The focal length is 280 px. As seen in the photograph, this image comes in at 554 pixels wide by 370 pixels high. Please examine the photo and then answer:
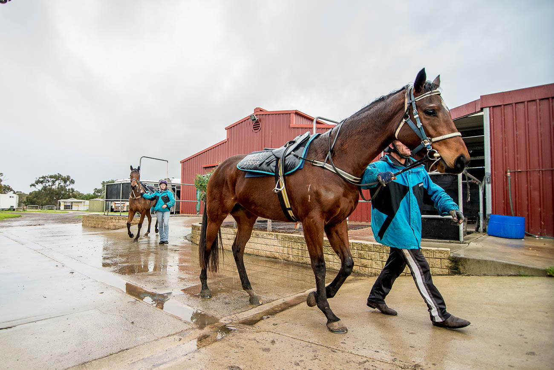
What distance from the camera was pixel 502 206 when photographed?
697 cm

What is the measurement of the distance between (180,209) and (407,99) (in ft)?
68.5

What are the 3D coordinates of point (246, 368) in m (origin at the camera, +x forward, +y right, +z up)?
(1.91, -0.21, -1.23)

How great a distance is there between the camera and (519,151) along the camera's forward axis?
689 centimetres

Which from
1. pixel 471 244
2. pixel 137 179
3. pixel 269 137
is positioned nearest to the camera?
pixel 471 244

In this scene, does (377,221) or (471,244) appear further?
(471,244)

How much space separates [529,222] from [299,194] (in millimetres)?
6933

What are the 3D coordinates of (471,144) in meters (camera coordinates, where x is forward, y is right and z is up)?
(10.88, 7.44, 1.54)

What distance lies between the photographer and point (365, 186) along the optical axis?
8.61 feet

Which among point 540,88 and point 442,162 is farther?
point 540,88

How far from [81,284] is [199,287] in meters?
1.65

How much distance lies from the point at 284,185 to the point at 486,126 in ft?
23.3

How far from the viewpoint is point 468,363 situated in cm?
192

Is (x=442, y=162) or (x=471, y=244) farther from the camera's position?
(x=471, y=244)

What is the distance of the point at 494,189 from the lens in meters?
7.14

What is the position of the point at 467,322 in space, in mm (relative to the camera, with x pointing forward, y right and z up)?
(2350, 1573, -1140)

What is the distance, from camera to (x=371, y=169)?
8.93ft

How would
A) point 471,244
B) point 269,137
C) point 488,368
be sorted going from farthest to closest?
point 269,137 → point 471,244 → point 488,368

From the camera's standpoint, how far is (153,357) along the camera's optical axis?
205cm

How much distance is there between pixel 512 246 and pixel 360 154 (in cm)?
454

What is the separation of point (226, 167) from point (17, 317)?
265cm

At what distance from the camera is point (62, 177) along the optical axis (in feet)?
230

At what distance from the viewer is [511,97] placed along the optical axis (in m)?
6.98
